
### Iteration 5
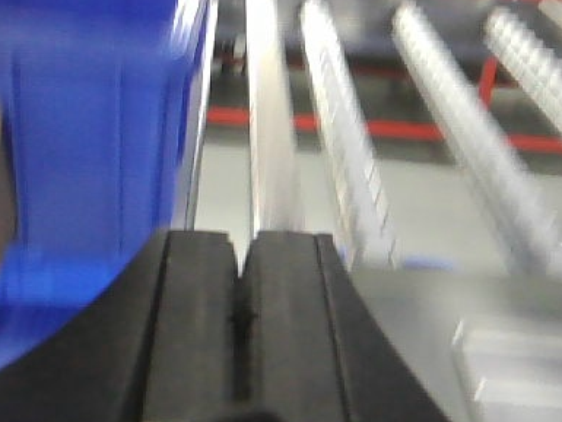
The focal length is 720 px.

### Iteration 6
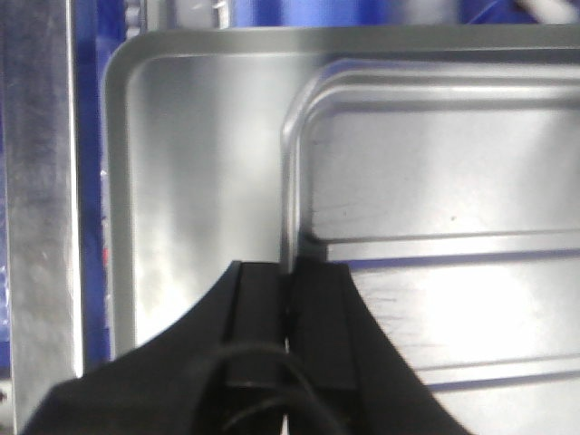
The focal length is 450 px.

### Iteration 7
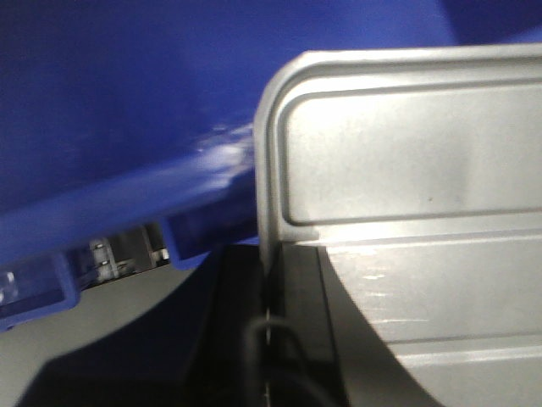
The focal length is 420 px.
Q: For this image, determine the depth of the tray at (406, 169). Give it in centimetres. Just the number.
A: 11.8
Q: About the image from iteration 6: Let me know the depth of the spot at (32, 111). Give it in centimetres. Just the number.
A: 21.3
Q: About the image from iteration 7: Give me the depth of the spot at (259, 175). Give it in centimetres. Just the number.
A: 11.1
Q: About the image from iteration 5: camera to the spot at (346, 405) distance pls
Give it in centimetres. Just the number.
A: 8.1
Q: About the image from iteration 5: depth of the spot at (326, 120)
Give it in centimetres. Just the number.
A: 79.2
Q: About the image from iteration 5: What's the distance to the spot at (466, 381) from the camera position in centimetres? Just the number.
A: 44.2
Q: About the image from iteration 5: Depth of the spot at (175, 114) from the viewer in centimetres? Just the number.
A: 43.2
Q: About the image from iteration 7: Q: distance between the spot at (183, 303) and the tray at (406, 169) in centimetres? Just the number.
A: 7.2
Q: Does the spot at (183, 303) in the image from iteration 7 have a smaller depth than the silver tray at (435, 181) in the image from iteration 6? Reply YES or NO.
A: YES.
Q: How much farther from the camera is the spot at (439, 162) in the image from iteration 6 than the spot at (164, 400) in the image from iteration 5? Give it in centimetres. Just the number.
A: 7.2
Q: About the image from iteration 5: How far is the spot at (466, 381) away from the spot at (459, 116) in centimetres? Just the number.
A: 42.8
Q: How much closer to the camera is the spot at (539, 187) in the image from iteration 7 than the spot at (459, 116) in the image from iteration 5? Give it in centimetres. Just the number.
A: 67.9
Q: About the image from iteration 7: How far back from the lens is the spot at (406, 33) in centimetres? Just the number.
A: 33.9
